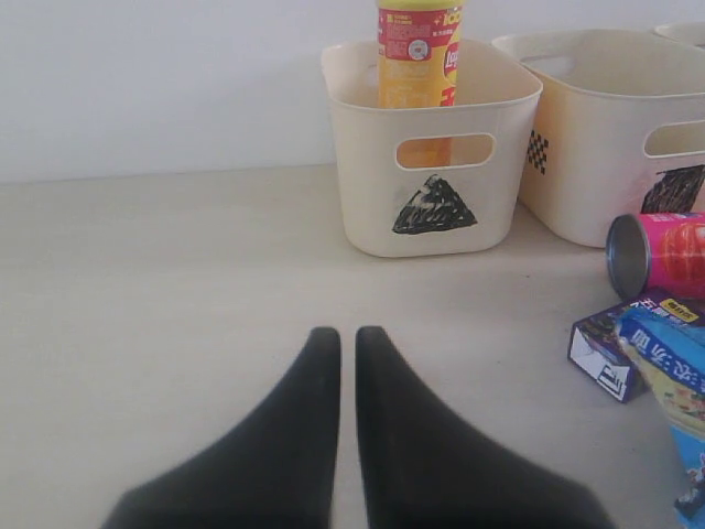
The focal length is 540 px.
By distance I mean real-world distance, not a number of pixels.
The estimated distance from pixel (x=41, y=39) to pixel (x=358, y=141) is 39.2 cm.
Judging by eye, pixel (x=613, y=44) is 59.9 cm from the camera.
In camera coordinates, pixel (x=102, y=151) has a depth of 65.0 cm.
In this image, the depth of pixel (x=564, y=291) is roughly 45.1 cm.
The distance between the lens and pixel (x=670, y=42) is 54.7 cm.
Judging by eye, pixel (x=358, y=141) is 42.0 cm from the camera.
Of pixel (x=41, y=39) and pixel (x=399, y=31), the one farther from the camera is pixel (x=41, y=39).
